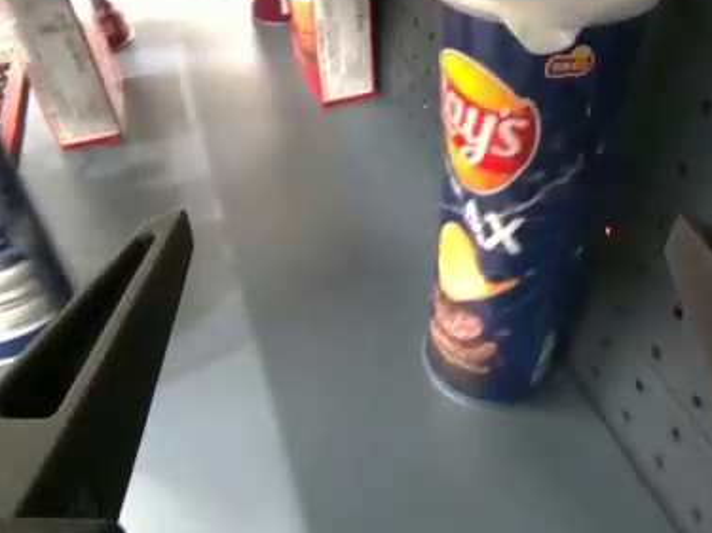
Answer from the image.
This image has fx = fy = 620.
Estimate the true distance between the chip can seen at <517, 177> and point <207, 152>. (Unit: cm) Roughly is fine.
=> 29 centimetres.
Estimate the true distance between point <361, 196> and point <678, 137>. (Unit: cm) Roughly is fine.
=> 22 centimetres.
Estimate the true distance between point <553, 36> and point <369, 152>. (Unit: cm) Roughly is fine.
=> 26 centimetres.
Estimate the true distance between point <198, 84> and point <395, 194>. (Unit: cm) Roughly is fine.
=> 23 centimetres.
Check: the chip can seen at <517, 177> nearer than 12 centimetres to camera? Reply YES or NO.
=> NO.
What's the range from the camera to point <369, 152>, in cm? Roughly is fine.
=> 45 centimetres.
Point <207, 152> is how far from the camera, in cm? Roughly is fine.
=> 46 centimetres.
